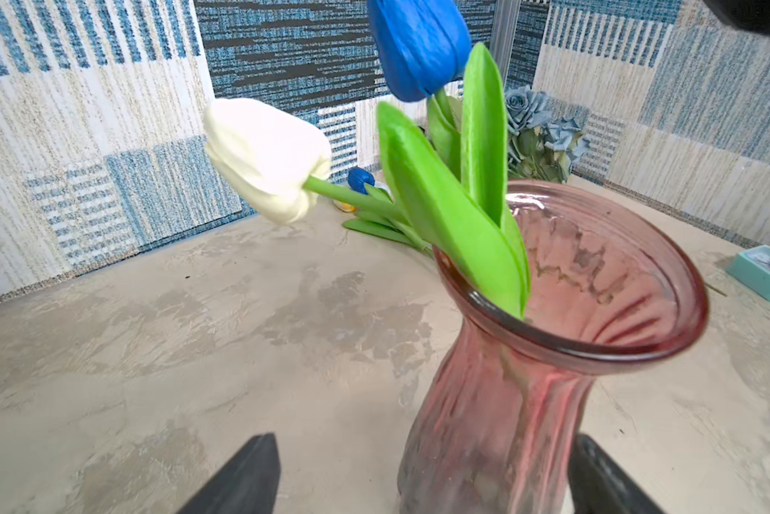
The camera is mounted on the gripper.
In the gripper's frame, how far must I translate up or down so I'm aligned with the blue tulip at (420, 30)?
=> Up: 3.6 inches.
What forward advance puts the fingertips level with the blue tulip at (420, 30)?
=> 3.3 inches.
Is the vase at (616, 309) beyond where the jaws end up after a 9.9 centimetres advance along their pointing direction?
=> No.
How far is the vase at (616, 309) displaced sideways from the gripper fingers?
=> Right: 3.3 inches.
